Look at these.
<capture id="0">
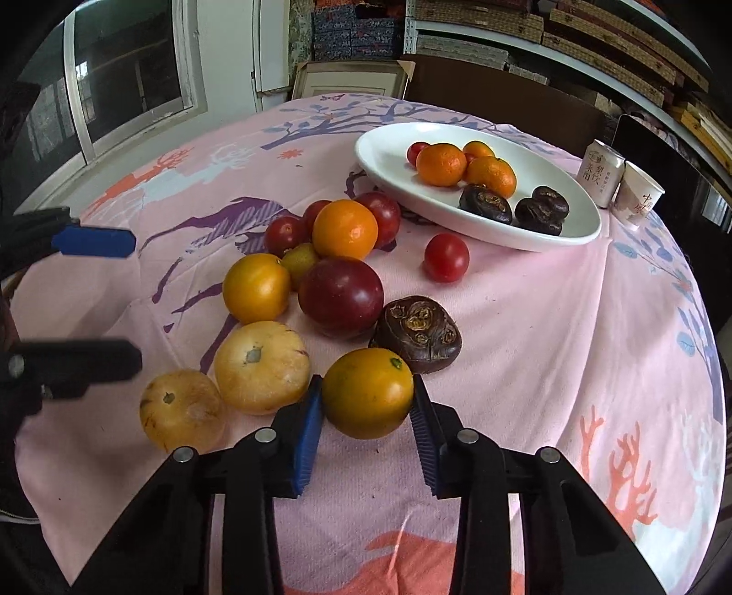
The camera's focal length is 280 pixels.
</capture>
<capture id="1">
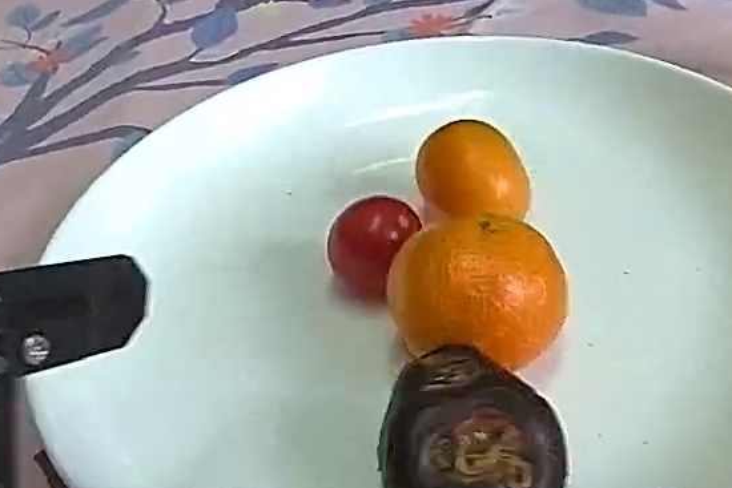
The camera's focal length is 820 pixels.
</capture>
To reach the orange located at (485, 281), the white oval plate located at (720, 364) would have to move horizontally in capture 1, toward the left.
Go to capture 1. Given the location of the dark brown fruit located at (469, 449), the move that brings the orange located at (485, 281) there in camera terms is 0.004 m to the left, 0.038 m down and 0.022 m back.
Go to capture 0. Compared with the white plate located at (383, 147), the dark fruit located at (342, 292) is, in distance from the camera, closer.
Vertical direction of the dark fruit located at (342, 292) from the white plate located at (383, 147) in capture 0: down
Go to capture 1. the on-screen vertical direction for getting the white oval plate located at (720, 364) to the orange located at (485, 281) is up
